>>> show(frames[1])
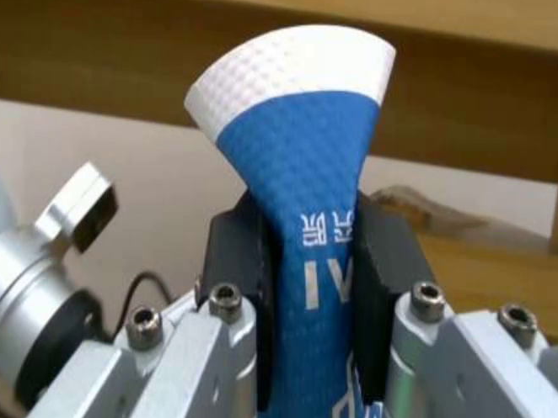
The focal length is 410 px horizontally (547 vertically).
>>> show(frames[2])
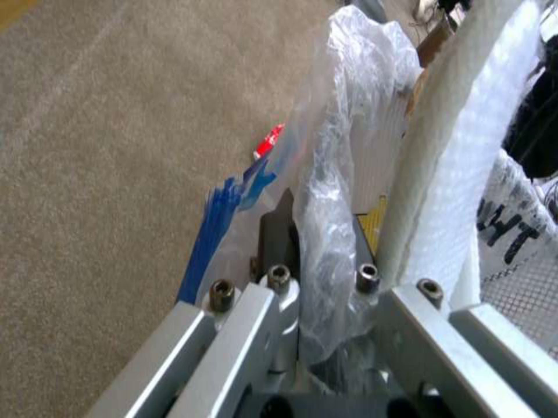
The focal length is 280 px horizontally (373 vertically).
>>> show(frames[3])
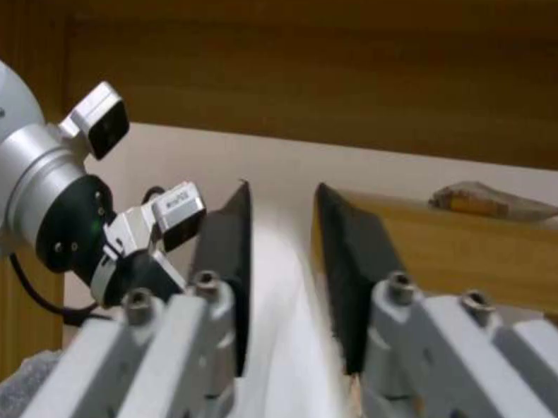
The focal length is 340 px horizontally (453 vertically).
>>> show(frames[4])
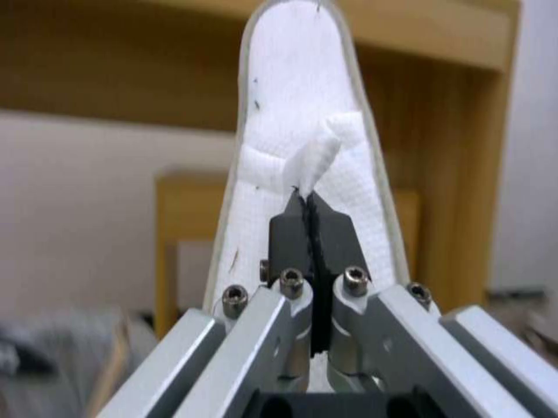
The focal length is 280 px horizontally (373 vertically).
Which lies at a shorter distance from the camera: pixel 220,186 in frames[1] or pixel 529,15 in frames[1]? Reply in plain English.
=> Closer: pixel 529,15 in frames[1]
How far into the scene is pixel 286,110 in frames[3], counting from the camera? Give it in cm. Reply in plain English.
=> Looks like 76cm.
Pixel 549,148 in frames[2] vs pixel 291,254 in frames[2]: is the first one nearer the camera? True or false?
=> false
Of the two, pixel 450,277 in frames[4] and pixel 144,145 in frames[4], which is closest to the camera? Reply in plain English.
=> Pixel 450,277 in frames[4] is closer.
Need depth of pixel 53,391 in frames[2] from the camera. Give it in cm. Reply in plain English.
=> Roughly 33cm from the viewpoint.
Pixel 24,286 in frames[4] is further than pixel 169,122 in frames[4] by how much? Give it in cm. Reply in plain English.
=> Something like 26cm.
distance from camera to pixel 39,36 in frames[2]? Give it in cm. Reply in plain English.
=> About 47cm.
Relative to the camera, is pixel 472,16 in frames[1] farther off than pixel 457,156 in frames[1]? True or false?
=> false
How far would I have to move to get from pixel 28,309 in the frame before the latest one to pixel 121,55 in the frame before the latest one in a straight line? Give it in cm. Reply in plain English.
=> roughly 50cm
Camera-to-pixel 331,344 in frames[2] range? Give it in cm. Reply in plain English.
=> It's about 10cm away.
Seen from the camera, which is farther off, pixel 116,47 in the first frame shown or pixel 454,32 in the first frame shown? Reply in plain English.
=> Pixel 116,47 in the first frame shown is further.
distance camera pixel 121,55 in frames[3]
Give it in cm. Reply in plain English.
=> The depth is 77cm.
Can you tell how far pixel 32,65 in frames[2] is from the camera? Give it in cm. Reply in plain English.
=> About 45cm.
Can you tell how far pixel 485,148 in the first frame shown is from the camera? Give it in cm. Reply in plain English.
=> Close to 85cm.
